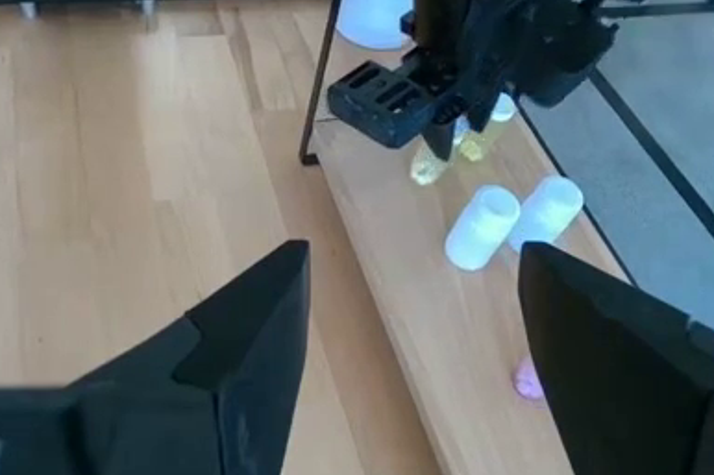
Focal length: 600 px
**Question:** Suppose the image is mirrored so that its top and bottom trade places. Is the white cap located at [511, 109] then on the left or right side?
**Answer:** Right.

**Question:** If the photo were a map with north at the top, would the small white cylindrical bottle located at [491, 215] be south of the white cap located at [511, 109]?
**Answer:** Yes.

